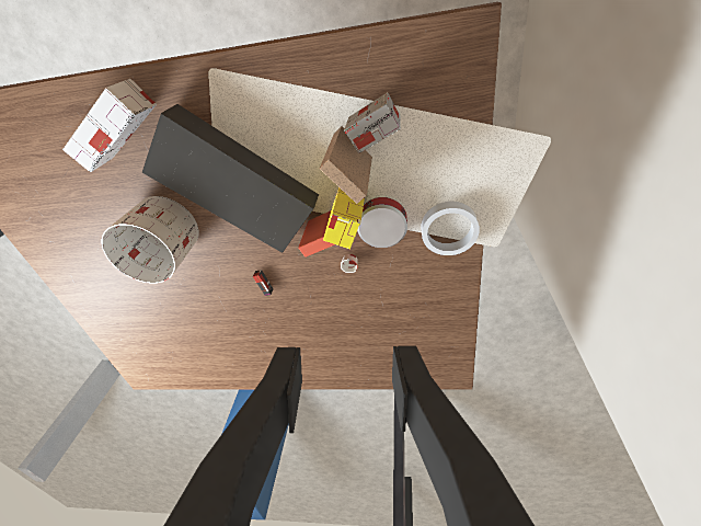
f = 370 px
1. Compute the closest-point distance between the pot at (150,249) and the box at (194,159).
6 cm.
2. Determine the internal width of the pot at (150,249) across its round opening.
12 cm.
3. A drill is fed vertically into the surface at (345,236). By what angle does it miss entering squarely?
0 deg.
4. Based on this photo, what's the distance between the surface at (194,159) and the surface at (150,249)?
25 cm.
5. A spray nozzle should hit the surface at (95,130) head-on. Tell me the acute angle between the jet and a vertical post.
0 deg.
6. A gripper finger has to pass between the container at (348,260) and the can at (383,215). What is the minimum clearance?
5 cm.
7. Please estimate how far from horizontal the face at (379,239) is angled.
0 deg.
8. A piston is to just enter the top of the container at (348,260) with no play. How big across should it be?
3 cm.
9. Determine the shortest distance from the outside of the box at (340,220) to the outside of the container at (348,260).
10 cm.
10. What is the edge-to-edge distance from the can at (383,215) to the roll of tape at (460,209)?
3 cm.
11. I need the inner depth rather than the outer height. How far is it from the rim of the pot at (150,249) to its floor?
9 cm.
